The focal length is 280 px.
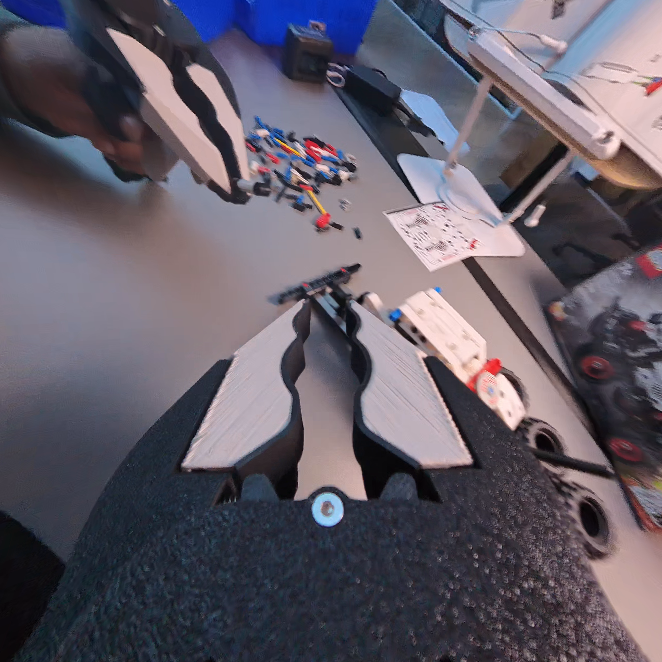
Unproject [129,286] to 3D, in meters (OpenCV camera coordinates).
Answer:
(-0.164, -0.036, 0.225)

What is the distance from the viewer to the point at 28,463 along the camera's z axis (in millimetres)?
159

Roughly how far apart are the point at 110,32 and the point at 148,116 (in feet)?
0.143

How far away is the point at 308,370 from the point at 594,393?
332 millimetres

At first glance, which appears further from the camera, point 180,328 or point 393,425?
point 180,328

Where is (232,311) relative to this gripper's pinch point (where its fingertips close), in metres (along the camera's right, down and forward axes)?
(-0.086, -0.003, 0.090)

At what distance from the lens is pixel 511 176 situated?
219.2 cm

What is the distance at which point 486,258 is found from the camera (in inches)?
15.88

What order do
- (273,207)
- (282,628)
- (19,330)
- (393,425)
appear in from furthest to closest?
(273,207) > (19,330) > (393,425) > (282,628)

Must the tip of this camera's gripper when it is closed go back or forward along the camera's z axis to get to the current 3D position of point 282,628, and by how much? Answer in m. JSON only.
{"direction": "back", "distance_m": 0.114}

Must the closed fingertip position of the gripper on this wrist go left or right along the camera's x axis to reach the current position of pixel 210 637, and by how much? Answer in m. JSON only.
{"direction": "left", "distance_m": 0.017}

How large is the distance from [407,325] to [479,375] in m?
0.057

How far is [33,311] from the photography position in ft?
0.643

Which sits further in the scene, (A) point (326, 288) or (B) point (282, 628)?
(A) point (326, 288)

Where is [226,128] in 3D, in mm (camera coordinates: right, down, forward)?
(-69, -133, 183)

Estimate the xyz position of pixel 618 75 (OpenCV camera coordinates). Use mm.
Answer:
(264, -235, 255)

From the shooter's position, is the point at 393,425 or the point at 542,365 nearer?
the point at 393,425

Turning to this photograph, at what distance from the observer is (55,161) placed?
26.0 centimetres

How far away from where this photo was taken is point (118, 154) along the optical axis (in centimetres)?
21.8

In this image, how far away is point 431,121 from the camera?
121.7 centimetres

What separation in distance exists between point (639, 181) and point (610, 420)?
244mm

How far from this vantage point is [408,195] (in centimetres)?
42.1

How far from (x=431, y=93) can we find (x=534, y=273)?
134.38 inches

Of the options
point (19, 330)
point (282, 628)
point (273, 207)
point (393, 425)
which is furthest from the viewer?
point (273, 207)

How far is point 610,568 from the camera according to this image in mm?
235

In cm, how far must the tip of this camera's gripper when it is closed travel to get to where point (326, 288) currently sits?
12.3

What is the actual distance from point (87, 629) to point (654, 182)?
0.450 m
